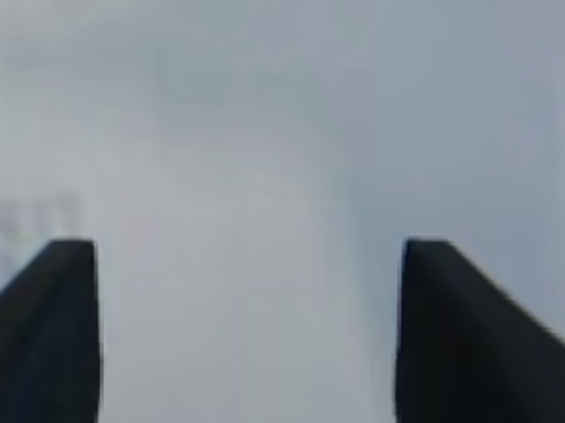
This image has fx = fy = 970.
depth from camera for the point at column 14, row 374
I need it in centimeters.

Somewhere near 8.7 centimeters.

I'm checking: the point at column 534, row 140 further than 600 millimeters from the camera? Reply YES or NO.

NO

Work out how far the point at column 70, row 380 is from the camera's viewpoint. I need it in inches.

Maybe 4.1 inches.

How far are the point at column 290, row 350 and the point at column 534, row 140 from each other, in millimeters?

approx 86 millimeters

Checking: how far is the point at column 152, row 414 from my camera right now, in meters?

Around 0.269 meters.

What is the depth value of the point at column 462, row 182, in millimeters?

Maybe 261 millimeters.

